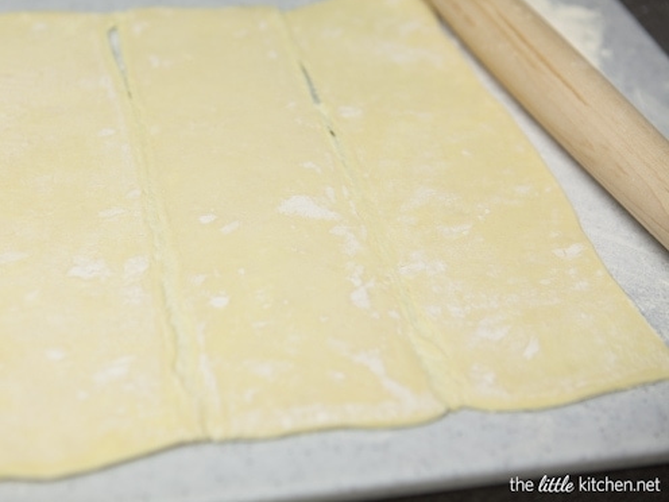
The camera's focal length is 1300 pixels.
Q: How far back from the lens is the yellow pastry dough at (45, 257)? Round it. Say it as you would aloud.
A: sixty-five centimetres
